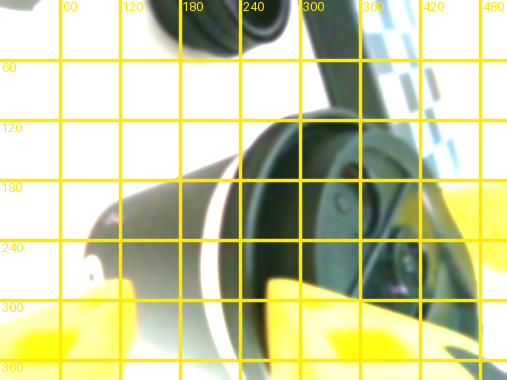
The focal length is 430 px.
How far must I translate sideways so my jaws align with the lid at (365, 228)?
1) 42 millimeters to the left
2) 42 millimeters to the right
2
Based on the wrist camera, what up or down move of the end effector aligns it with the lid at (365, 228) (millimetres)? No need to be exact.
5 millimeters up
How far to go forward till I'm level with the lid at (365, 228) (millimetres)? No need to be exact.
19 millimeters
